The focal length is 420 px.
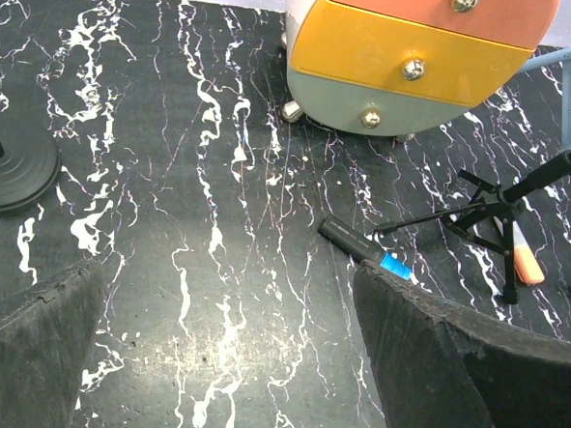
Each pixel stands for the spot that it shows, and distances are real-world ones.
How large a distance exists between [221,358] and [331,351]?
0.355ft

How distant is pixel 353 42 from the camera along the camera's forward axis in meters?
0.398

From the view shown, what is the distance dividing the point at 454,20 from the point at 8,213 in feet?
1.433

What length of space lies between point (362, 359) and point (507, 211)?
8.30 inches

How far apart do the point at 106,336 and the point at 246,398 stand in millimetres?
133

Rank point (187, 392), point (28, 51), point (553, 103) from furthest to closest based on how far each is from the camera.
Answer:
point (553, 103) → point (28, 51) → point (187, 392)

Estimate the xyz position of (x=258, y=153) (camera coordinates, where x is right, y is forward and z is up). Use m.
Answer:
(-0.032, 0.484, 0.070)

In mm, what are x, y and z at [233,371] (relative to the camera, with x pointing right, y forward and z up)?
(-47, 367, -140)

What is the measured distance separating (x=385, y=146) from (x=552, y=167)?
19.3 cm

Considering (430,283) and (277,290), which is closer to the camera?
(277,290)

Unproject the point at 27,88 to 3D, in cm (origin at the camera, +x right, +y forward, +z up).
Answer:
(-27.9, 42.0, 13.6)

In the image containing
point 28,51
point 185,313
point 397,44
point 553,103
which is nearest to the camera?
point 185,313

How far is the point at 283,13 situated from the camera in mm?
612

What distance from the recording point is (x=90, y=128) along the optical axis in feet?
1.392

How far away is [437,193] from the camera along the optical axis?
1.796 feet

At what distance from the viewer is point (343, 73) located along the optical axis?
1.413 feet

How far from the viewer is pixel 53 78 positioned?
43.6 cm

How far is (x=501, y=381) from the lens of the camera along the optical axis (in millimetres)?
72

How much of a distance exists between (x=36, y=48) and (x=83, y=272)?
44.4cm

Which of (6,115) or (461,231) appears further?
(461,231)

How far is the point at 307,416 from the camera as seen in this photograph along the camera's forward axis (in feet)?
1.222

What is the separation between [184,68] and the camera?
1.653ft

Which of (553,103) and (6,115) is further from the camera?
(553,103)
